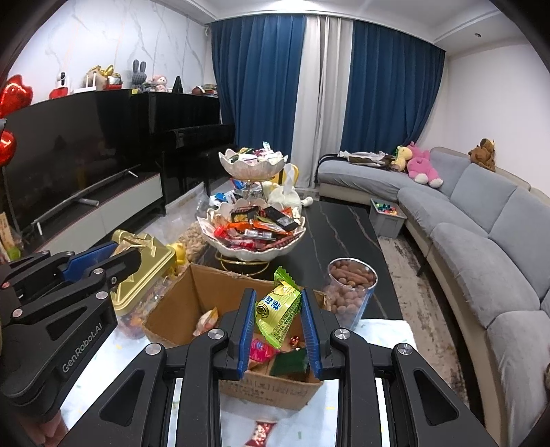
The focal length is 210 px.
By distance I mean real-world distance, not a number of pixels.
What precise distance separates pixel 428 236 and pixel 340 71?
2114mm

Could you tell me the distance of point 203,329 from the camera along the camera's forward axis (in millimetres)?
339

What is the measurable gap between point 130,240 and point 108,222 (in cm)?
108.8

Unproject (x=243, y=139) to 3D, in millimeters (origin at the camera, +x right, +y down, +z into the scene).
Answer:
(-426, -1197, 2381)

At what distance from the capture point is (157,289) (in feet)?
1.263

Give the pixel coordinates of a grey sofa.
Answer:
(481, 248)

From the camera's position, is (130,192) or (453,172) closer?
(130,192)

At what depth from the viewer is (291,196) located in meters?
0.801

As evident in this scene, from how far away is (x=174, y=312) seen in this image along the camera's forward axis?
292mm

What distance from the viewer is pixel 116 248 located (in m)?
0.137

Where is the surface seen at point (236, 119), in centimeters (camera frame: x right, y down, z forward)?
(-52.2, -145.3, 231.5)

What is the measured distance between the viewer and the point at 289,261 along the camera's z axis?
24.01 inches

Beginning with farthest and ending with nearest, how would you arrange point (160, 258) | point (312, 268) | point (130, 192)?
1. point (130, 192)
2. point (312, 268)
3. point (160, 258)

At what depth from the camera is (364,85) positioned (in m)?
1.867

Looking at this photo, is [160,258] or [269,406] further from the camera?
[160,258]

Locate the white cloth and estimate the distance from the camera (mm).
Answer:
[240,411], 250 mm

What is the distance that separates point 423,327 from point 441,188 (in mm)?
1554

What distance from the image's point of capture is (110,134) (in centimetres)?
110.3

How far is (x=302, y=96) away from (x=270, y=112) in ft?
1.363
